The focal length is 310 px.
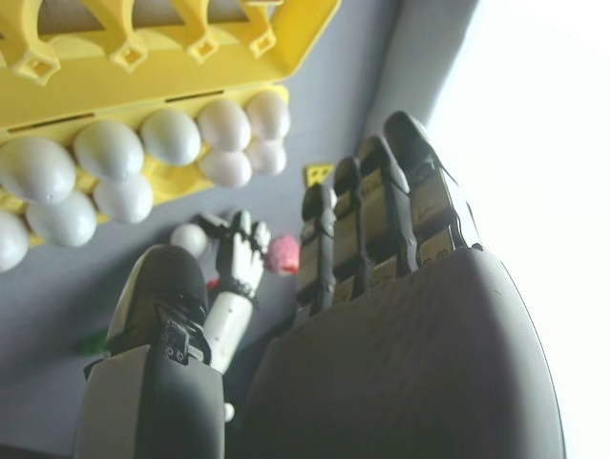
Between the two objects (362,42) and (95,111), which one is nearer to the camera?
(95,111)

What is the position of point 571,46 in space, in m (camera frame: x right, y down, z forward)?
(0.211, -0.170, 0.264)

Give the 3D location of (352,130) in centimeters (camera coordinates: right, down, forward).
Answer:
(3.7, -16.2, 45.0)

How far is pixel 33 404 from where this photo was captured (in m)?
0.40

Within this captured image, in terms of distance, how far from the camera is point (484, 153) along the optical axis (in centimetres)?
37.9

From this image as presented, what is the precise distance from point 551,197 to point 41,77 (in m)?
0.45

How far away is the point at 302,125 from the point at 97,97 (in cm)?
22.0

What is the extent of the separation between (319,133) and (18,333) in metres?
0.40

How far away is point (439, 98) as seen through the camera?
36.3 centimetres

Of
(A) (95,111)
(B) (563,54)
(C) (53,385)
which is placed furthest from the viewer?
(C) (53,385)

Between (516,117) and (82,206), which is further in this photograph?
(516,117)

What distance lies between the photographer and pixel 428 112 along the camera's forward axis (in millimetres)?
379

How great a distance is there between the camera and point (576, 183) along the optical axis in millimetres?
330

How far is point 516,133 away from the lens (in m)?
0.34

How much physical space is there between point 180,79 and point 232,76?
4.0cm

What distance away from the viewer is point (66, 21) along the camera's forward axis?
175 millimetres

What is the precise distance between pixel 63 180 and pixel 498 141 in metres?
0.41

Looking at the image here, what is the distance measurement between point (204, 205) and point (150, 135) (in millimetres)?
143

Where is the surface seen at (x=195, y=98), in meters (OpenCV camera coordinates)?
(-0.099, -0.110, 0.238)

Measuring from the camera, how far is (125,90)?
20.5 cm

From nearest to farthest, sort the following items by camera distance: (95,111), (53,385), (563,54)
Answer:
(95,111) → (563,54) → (53,385)

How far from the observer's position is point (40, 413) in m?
0.42

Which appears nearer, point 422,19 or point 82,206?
point 82,206
